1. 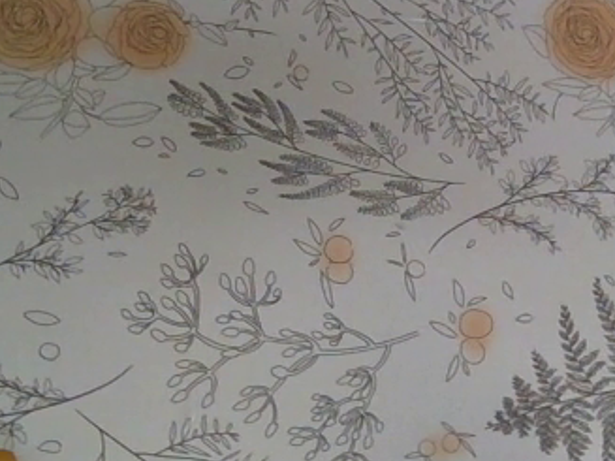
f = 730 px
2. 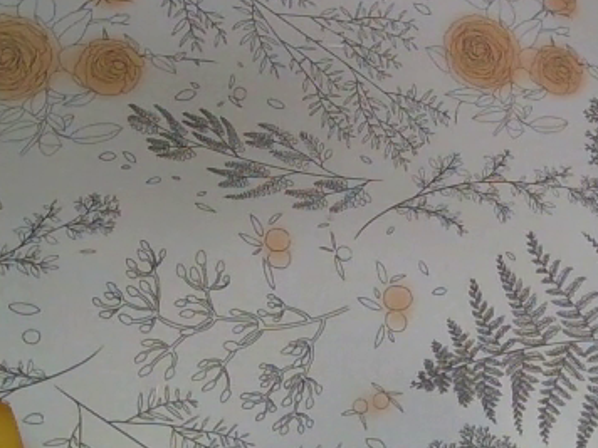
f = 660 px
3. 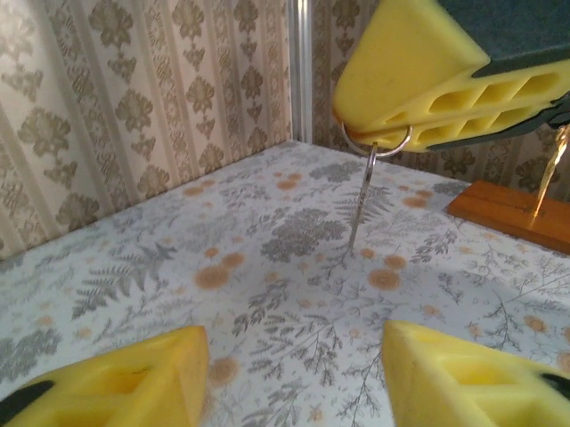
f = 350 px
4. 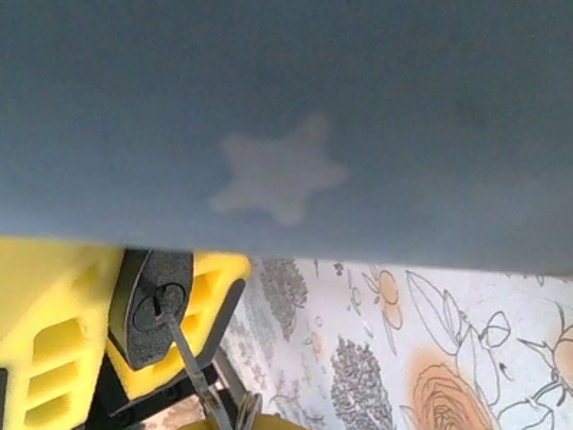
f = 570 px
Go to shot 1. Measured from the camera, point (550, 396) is 268mm away.
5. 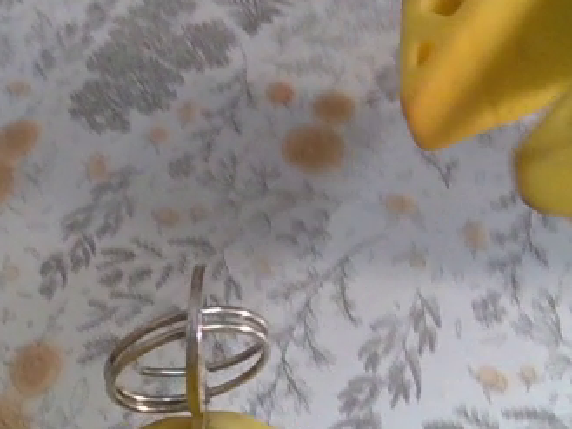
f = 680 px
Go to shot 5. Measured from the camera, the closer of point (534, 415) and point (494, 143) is point (534, 415).
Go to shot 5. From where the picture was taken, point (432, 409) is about 354mm away.
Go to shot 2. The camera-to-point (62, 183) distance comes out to 271mm.
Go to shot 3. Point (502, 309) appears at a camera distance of 385mm.
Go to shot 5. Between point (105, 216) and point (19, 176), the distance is 69mm.
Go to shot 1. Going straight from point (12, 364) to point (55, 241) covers 42mm.
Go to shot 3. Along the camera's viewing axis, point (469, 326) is 366mm out.
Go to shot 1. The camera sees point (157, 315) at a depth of 255mm.
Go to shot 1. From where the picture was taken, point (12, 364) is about 247mm away.
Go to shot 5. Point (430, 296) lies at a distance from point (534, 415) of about 78mm.
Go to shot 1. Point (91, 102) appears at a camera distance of 263mm.
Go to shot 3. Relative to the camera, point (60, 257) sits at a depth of 502mm.
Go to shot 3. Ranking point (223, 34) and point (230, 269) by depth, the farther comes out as point (223, 34).
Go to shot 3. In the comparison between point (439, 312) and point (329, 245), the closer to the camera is point (439, 312).
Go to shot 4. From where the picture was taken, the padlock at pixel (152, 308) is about 100mm away.
